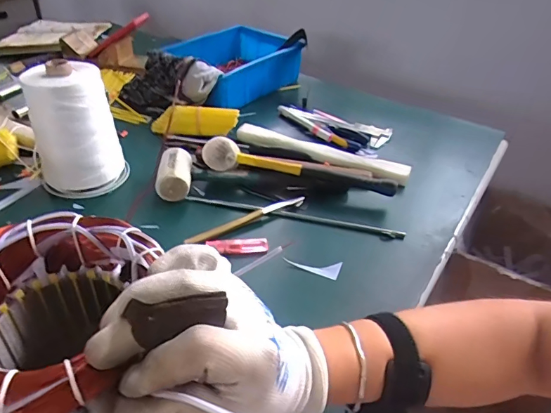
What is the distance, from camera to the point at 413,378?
299 mm

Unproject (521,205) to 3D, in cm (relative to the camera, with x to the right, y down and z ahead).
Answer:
(70.4, -0.3, 123.9)

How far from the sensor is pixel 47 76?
553mm

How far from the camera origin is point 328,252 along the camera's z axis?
0.548m

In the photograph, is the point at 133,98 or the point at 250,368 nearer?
the point at 250,368

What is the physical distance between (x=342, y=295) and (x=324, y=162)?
0.267 metres

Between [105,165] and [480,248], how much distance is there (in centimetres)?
116.4

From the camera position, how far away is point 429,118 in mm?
873

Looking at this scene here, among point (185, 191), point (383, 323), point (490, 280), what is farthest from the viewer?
point (490, 280)

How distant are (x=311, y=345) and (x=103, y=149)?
462mm

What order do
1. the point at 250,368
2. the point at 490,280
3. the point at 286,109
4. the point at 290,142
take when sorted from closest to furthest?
the point at 250,368 → the point at 290,142 → the point at 286,109 → the point at 490,280

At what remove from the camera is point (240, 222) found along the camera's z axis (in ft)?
1.902

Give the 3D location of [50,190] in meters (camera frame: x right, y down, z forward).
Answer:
(-0.328, -0.023, 0.619)

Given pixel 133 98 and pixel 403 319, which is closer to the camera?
pixel 403 319

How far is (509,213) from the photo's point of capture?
4.150 feet

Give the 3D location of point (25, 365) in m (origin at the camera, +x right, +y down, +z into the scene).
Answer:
(-0.176, 0.112, 0.298)

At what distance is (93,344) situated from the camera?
0.657ft

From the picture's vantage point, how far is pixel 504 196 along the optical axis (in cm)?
122.8

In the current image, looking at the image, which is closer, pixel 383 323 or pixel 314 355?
pixel 314 355

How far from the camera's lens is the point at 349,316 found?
0.504m

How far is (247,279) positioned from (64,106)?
1.061 ft

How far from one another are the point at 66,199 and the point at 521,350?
56.9 cm

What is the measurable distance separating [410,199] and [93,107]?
0.478 metres
